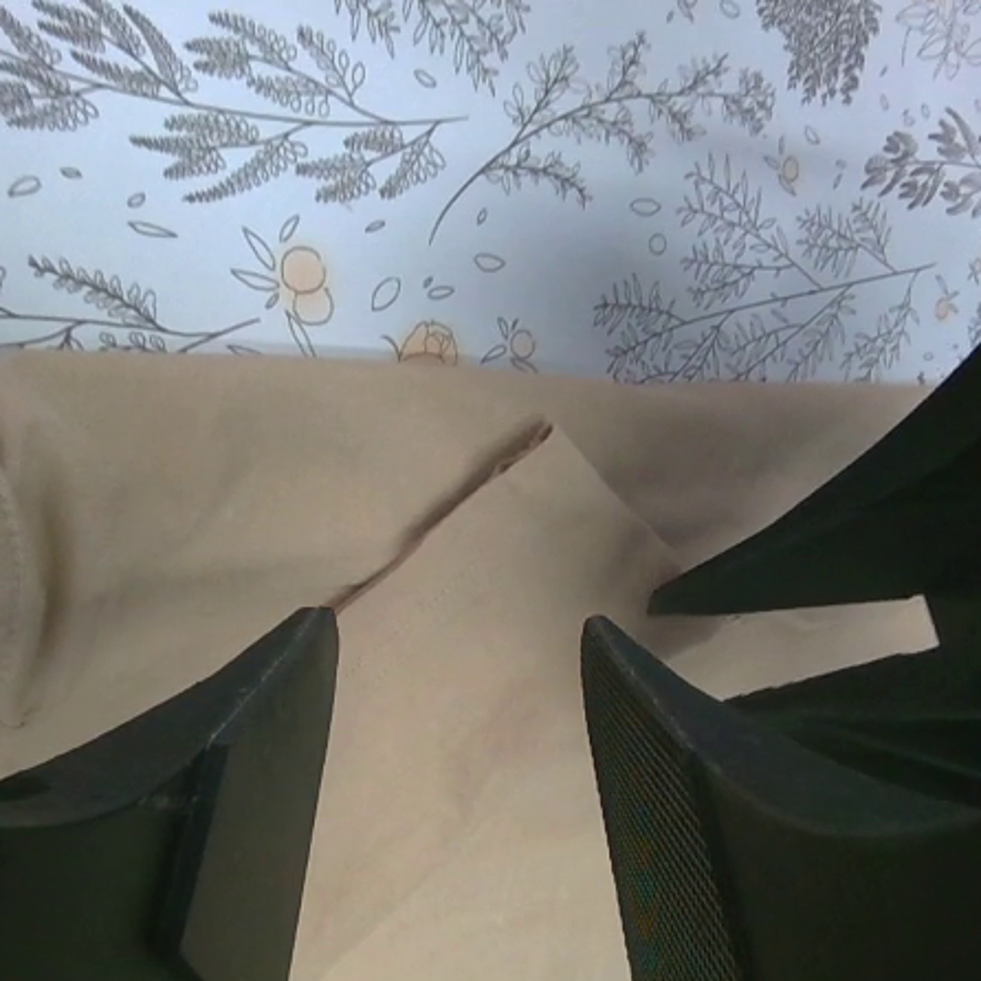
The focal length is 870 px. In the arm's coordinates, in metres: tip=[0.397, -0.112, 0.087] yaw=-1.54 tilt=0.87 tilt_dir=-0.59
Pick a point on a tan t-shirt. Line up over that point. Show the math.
Tan t-shirt: at (216, 498)
Going straight down, the gripper lands at: (300, 558)
Error right in the picture ≈ -0.020 m
Error up in the picture ≈ 0.017 m
Picture right, in the arm's axes = (cos(yaw), sin(yaw)) = (cos(-1.54), sin(-1.54)) = (0.031, -1.000)
Picture up, in the arm's axes = (-sin(yaw), cos(yaw)) = (1.000, 0.031)
Move = error right × picture right + error up × picture up = -0.020 × (0.031, -1.000) + 0.017 × (1.000, 0.031) = (0.016, 0.021) m
Target = tip + move = (0.397, -0.112) + (0.016, 0.021) = (0.413, -0.091) m
Distance to move = √(0.016² + 0.021²) = 0.026 m
Lined up before moving (within 0.02 m)? 0.026 ≥ 0.02, so no
